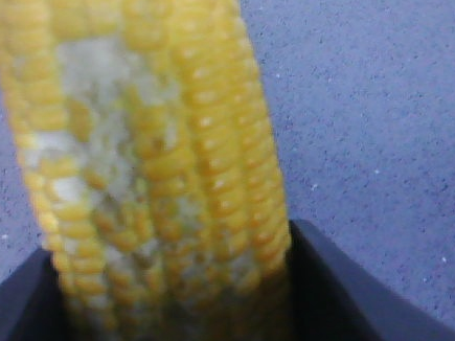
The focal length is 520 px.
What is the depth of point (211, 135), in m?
0.090
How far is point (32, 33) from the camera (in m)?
0.085
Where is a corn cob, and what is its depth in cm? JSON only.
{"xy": [135, 141], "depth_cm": 8.9}
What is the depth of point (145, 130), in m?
0.088
